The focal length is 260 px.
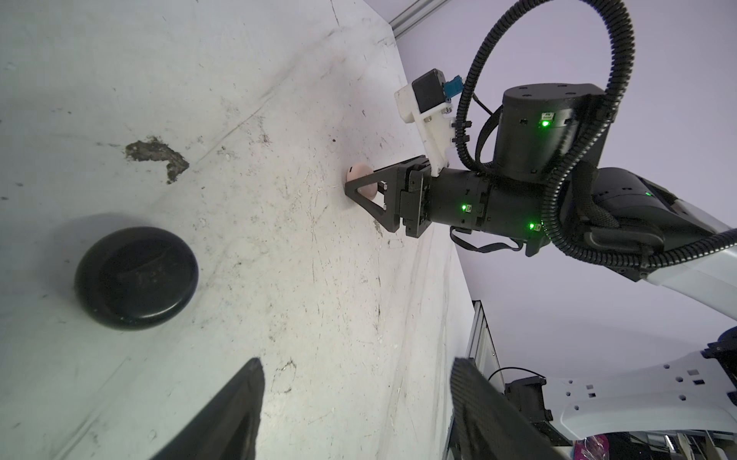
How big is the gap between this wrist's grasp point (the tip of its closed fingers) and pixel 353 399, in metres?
0.195

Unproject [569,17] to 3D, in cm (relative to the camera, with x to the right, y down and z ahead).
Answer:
(41.5, -39.2, 51.6)

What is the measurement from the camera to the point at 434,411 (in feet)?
1.266

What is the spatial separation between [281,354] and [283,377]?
0.60 inches

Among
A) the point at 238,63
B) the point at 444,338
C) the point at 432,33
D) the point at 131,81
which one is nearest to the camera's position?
the point at 131,81

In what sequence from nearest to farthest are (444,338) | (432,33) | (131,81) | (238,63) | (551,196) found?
(131,81)
(551,196)
(238,63)
(444,338)
(432,33)

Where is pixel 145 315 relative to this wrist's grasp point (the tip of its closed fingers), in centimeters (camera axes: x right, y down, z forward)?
(-10.6, -1.0, 3.1)

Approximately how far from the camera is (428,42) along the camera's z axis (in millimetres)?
654

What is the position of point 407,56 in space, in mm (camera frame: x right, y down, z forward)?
(121, -425, 688)

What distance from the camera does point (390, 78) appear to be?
54.2cm

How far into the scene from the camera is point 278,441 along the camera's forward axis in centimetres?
18.6

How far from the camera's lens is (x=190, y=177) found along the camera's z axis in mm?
176

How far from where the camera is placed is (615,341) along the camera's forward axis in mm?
616

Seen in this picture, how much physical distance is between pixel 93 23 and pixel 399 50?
2.261ft

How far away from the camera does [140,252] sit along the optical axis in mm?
128

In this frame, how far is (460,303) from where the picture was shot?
59.8 cm

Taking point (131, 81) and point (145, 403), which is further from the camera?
point (131, 81)

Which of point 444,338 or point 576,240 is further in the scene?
point 444,338

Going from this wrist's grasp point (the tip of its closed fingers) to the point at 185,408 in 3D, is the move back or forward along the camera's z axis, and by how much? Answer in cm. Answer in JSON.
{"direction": "forward", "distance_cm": 5.2}

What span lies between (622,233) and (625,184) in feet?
0.173

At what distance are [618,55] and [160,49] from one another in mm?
299

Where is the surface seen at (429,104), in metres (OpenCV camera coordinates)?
(0.063, -0.108, 0.244)

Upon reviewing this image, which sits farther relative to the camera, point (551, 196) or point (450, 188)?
point (450, 188)

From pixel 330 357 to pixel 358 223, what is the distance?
149 mm

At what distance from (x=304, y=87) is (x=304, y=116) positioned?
0.037 metres

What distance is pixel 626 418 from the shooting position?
329 mm

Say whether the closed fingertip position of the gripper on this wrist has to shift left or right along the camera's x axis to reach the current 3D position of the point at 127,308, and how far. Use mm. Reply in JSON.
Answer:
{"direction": "left", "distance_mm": 110}
